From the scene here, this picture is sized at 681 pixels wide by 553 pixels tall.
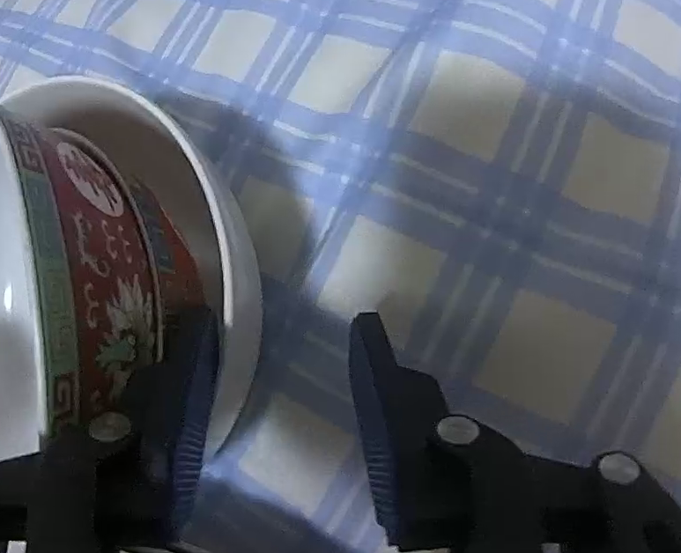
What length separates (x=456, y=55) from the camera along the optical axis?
158 millimetres

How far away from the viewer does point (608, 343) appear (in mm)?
131

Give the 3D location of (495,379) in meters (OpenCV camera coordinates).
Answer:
(0.041, 0.028, 0.138)

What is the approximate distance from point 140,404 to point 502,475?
5.8 centimetres

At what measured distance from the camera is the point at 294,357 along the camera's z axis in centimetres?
15.3

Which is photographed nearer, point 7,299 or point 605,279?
point 605,279

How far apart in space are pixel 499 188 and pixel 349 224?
0.144 ft

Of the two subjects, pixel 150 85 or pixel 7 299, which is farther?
pixel 150 85

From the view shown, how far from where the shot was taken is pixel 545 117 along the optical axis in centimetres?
14.7

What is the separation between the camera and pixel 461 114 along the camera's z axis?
0.153 m

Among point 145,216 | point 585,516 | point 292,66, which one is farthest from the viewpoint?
point 292,66

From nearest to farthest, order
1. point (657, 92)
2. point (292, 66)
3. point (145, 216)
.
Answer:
point (145, 216) < point (657, 92) < point (292, 66)

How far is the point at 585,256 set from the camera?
0.449 ft

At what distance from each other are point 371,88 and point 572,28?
2.75 inches

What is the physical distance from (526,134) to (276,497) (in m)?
0.126

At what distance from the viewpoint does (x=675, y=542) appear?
5.9 centimetres

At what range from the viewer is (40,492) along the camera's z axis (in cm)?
6.3

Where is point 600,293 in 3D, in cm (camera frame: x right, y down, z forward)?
(6.9, 0.7, 13.4)

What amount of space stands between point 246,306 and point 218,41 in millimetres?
119

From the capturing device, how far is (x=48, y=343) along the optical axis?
85 mm

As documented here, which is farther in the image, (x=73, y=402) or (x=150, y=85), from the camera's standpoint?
(x=150, y=85)

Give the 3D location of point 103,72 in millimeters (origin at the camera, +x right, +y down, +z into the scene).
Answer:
(-100, -84, 202)

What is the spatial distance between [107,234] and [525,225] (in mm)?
106
